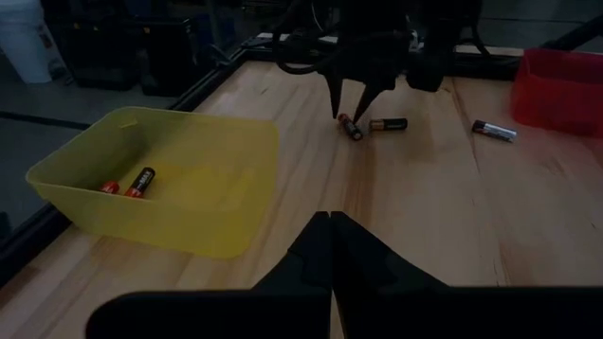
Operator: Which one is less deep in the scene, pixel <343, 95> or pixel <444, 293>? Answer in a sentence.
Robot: Pixel <444, 293> sits closer.
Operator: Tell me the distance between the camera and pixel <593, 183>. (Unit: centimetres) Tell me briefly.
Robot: 31.9cm or so.
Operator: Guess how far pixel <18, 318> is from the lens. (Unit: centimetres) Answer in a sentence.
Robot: I'd say 22.0cm.
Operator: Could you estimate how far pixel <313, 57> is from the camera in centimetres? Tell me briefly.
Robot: 35.1cm from the camera.
